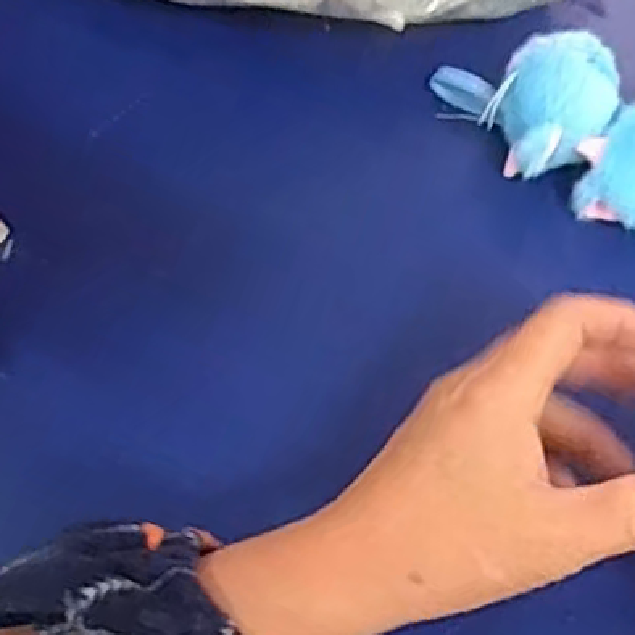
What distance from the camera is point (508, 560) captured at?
0.926 ft

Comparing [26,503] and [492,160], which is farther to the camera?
[492,160]

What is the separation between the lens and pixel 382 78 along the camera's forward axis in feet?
1.510

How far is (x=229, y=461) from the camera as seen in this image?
0.396 m

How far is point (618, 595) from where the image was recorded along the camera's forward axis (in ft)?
1.104

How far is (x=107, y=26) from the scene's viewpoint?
478mm

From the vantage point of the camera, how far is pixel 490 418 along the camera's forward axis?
0.295m

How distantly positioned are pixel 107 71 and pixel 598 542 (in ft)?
1.024

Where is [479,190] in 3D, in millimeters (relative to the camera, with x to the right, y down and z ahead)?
(71, -55, 434)

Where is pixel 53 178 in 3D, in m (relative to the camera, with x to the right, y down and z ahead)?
(-0.115, -0.061, 0.431)

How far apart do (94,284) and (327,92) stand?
0.465ft

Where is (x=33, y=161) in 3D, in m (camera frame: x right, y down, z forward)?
(-0.124, -0.068, 0.433)

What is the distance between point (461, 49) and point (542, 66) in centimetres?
5.6

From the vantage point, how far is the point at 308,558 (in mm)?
286

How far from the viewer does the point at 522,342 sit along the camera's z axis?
0.306m

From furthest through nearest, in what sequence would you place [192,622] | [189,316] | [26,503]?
[189,316]
[26,503]
[192,622]

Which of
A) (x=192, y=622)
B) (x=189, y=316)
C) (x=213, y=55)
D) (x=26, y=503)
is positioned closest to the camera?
(x=192, y=622)

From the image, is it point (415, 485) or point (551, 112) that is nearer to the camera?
point (415, 485)

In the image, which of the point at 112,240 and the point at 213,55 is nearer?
the point at 112,240

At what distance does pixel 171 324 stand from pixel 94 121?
0.106m

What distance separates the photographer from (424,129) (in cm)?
45.0

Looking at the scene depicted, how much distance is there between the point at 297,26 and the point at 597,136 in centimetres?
15.7

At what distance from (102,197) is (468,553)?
0.236m
